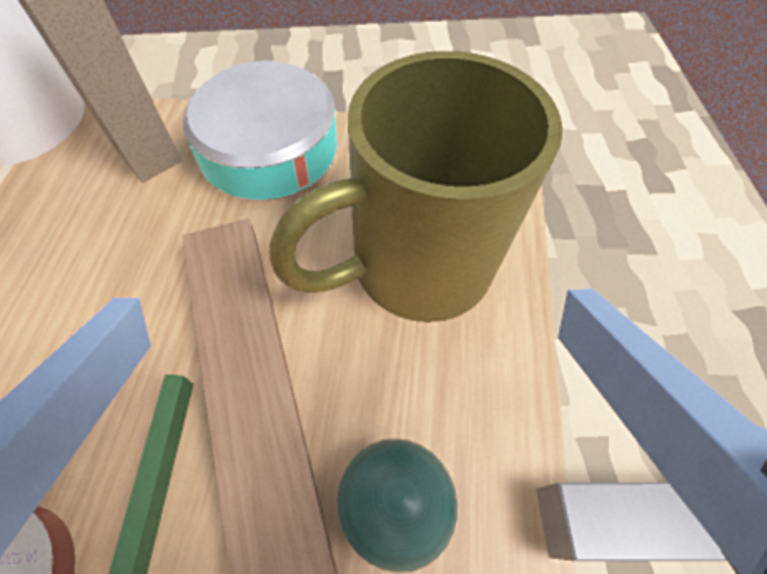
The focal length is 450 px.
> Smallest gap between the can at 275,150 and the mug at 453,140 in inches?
1.6 inches
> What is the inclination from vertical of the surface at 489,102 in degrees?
0°
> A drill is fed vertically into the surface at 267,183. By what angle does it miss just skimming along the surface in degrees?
0°
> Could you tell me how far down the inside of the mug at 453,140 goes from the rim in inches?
3.4 inches
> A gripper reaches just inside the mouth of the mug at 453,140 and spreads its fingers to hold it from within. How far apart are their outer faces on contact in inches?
2.5 inches
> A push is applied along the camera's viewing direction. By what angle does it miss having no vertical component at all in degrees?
62°
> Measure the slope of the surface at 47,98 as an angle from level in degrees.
89°
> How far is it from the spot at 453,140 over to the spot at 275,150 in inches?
3.5 inches
